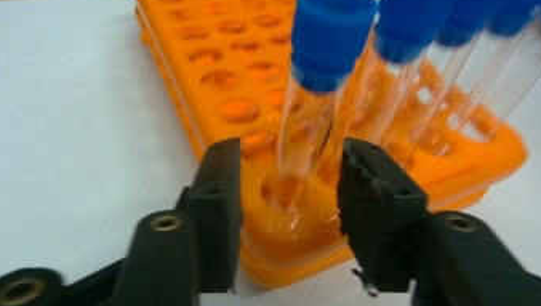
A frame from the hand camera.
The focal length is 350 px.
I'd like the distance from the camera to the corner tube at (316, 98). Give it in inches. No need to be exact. approximately 3in
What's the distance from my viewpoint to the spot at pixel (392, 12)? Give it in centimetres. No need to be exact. approximately 8cm
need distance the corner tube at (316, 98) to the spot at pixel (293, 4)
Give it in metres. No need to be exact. approximately 0.16m
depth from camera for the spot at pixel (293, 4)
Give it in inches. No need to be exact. approximately 9in
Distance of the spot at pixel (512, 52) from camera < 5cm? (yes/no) no
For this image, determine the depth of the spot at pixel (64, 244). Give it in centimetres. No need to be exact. approximately 15cm
